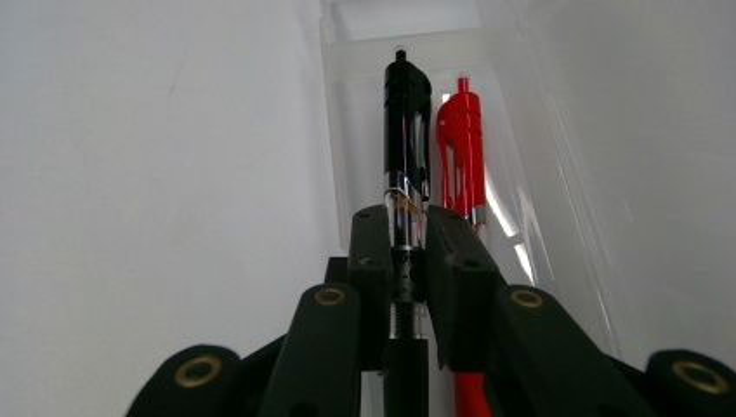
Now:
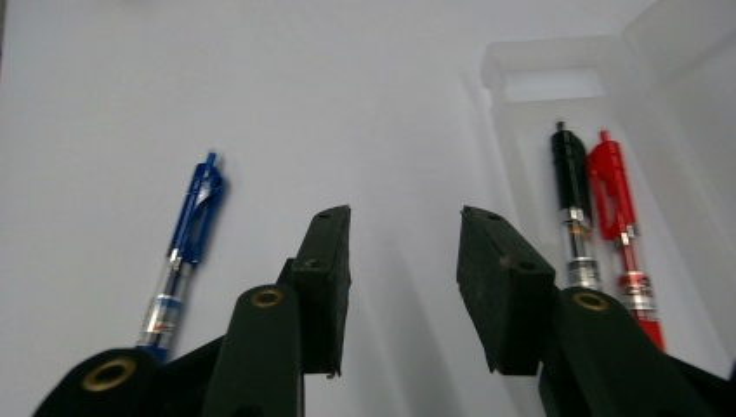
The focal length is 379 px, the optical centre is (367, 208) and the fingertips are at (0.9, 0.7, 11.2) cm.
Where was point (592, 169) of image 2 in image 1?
[440, 129]
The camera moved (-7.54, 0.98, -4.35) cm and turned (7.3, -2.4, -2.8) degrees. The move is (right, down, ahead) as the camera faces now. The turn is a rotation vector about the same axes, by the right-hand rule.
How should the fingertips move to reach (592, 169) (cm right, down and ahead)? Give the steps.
In image 1: (440, 129)
Lens distortion: small
With the camera's turn undone = (440, 129) rotated by (-7.3, 2.4, 2.8) degrees = (458, 182)
Parallax in x = 458 - 592 = -134 px
Pixels from centre = 458 - 367 = 91 px
Depth = (focal length * move right - pixels from centre * move ahead) / parallax = (379 * (-7.54) - 91 * (-4.35)) / (-134) = (-2857.66 - (-395.85)) / (-134) = -2461.81 / (-134) = 18.4 cm
Right of the camera = (x - centre x) * depth / focal length = (592 - 367) * 18.4 / 379 = 10.9 cm
Down from the camera = (y - centre y) * depth / focal length = (169 - 208) * 18.4 / 379 = -1.9 cm
Offset = (right, down, depth) - fingertips = (10.9, -1.9, 18.4) - (0.9, 0.7, 11.2) = (10.0, -2.6, 7.2) cm
Between the fingers? no
